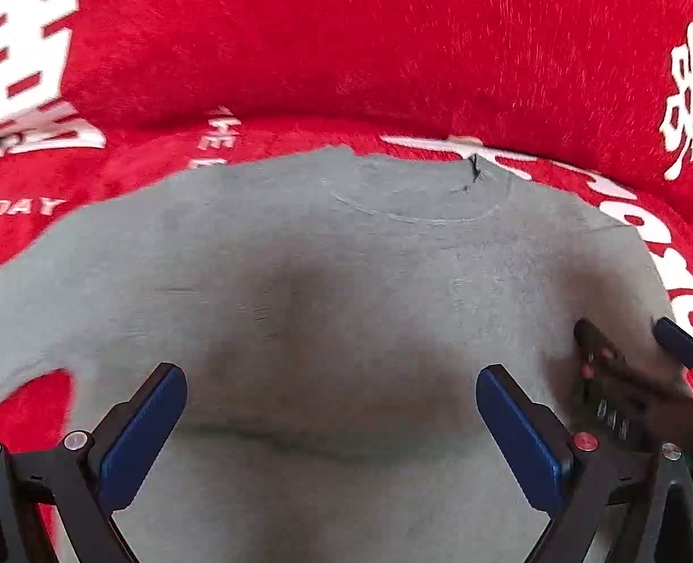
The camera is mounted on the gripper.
(1) Range to the red blanket at (327, 20)?
Solution: 22.0 centimetres.
(2) Does the spot at (316, 483) sit beyond the 30 centimetres mark from the camera?
Solution: No.
(3) Please tell me the depth of the spot at (431, 5) as seen from the camera.
Solution: 20.9 centimetres.
(4) Work out how far the spot at (351, 178) is from the camera's viewpoint.
Solution: 25.9 centimetres.
(5) need distance the spot at (431, 5) to the red blanket at (327, 20)
Solution: 8.6 centimetres.
(6) please estimate depth for the spot at (290, 203)
Solution: 24.0 centimetres.
(7) Does the spot at (149, 94) fall at a range of less than 15 centimetres from the camera?
Solution: No.
(8) What distance is the spot at (587, 92) from the camera at?
Solution: 24.0 centimetres.
